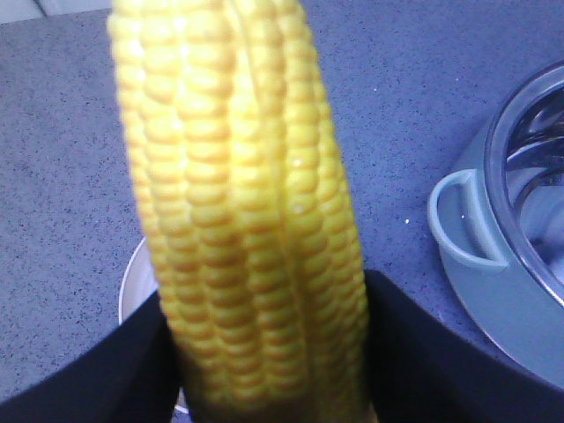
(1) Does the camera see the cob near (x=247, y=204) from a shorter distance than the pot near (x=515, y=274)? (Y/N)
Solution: Y
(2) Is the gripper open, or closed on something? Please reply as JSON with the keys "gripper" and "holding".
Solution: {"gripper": "closed", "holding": "corn cob"}
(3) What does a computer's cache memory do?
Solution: It keeps frequently used data close to the processor so it can be reached more quickly.
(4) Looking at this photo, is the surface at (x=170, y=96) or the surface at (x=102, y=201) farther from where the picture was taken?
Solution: surface at (x=102, y=201)
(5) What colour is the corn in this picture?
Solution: The corn is yellow.
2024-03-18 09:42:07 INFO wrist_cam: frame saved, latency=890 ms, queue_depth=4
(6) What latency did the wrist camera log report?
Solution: The log reported a latency of 890 ms.
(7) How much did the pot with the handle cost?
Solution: I can't tell what the pot cost from a photo.
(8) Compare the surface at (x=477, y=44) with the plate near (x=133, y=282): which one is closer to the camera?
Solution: plate near (x=133, y=282)
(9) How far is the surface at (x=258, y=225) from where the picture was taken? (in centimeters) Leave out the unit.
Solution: 8.0
